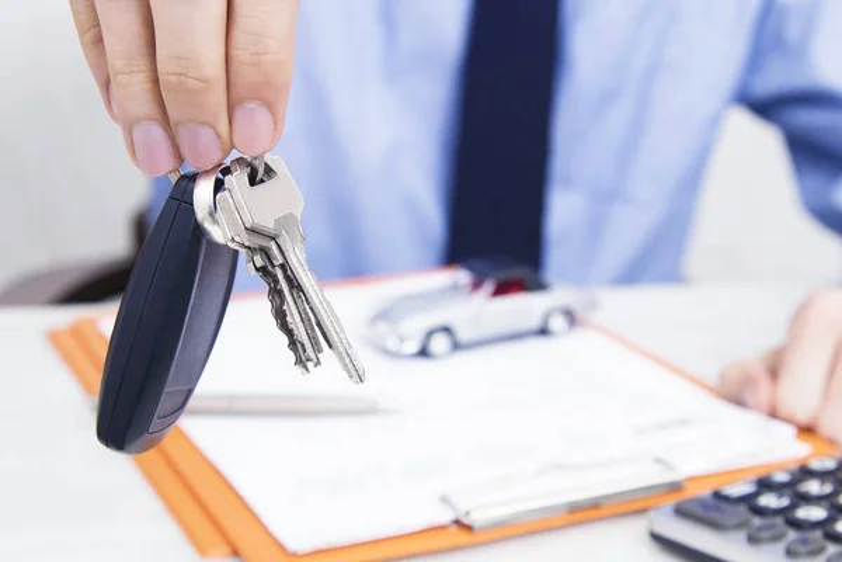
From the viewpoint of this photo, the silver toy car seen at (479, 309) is 0.63m away.
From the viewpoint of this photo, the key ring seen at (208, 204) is 0.42m away.
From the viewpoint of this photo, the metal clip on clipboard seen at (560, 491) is 0.49m away.
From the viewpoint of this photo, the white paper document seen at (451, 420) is 0.55m away.
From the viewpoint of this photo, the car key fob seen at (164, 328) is 0.43m away.
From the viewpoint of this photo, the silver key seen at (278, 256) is 0.42m away.
